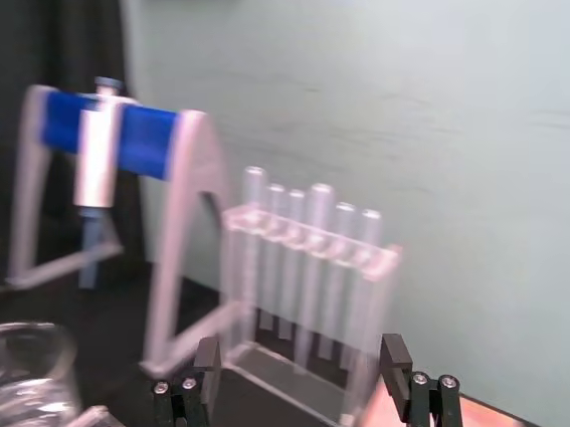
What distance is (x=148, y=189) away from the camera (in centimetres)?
100.2

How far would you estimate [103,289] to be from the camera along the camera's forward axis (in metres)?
0.566

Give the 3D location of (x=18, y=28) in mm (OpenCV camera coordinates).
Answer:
(-510, -354, 740)

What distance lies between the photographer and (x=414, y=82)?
0.640 metres

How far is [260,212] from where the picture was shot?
375mm

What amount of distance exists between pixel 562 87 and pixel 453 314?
408 millimetres

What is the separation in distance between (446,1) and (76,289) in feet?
2.234

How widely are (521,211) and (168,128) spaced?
21.20 inches

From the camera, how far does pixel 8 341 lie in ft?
0.985

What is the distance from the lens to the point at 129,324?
1.647 ft

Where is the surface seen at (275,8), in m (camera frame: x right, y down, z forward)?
(-0.017, -0.367, 0.713)

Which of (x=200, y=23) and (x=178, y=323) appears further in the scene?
(x=200, y=23)

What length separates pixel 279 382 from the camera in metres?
0.425

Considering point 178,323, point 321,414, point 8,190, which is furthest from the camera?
point 8,190

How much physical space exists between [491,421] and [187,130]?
1.215ft

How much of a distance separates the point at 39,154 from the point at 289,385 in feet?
1.427

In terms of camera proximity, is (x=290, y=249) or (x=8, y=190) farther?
(x=8, y=190)

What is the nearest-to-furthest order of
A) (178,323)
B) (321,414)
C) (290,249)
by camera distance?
(290,249) < (321,414) < (178,323)

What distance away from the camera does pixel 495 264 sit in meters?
0.666

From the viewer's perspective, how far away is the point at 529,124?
0.580 metres

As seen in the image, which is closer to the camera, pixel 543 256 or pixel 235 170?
pixel 543 256

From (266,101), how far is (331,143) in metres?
0.156

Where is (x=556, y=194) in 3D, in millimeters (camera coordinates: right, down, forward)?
(397, -28, 590)
